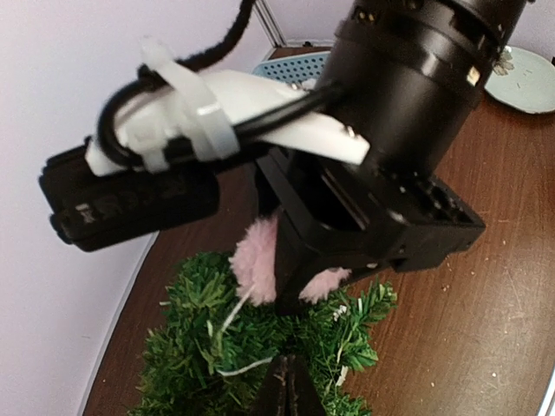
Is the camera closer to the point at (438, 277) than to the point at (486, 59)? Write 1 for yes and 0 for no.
0

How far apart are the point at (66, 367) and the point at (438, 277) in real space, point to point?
Somewhere around 71.3 cm.

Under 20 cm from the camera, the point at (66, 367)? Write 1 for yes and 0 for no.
0

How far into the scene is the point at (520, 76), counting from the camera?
Approximately 38.8 cm.

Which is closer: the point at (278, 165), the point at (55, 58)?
The point at (278, 165) is in front.

